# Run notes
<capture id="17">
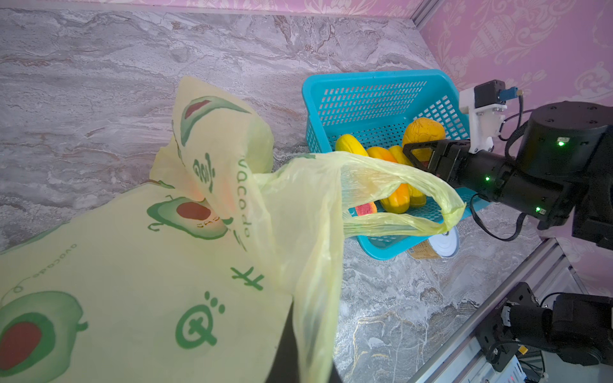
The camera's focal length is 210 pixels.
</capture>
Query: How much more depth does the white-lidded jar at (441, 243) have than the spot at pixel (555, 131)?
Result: Something like 5.9 inches.
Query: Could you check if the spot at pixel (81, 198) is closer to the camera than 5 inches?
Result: Nope.
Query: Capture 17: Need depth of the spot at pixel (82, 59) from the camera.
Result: Estimated at 12.6 inches.
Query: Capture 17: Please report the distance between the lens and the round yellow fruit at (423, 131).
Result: Close to 15.1 inches.
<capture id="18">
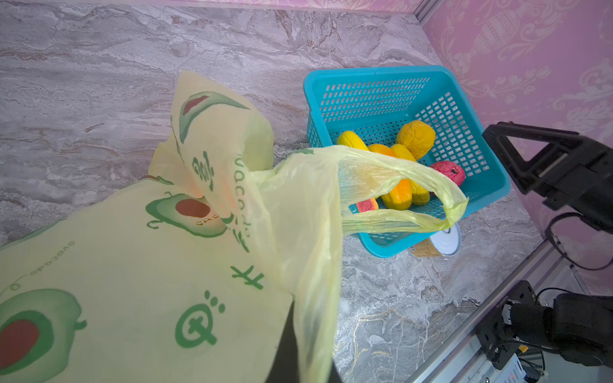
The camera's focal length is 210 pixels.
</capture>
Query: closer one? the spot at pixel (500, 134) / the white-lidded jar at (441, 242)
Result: Going with the spot at pixel (500, 134).
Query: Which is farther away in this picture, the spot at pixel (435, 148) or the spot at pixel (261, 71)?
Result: The spot at pixel (435, 148), by depth.
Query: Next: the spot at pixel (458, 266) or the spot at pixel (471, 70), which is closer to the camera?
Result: The spot at pixel (458, 266) sits closer.
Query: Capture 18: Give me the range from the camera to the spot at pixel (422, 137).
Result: 16.6 inches from the camera.
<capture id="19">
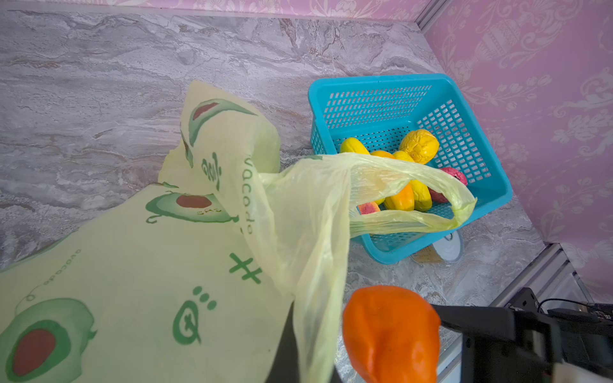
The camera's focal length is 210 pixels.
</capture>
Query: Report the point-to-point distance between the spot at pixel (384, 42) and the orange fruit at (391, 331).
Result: My estimate is 26.2 inches.
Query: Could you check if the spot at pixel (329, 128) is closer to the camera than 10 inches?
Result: Nope.
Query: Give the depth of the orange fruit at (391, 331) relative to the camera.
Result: 6.0 inches or so.
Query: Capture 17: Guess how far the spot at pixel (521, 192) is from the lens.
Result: Approximately 10.4 inches.
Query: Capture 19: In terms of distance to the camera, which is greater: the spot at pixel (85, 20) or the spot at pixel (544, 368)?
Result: The spot at pixel (85, 20), it's more distant.
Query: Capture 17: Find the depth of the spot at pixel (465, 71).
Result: Depth: 25.8 inches.
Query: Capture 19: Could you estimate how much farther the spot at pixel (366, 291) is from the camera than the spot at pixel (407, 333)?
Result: Looks like 1.0 inches.
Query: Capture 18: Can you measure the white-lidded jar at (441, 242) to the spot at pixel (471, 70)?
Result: Close to 22.4 inches.
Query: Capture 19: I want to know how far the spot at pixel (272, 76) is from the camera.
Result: I'd estimate 16.9 inches.
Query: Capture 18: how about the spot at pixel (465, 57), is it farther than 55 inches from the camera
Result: Nope.
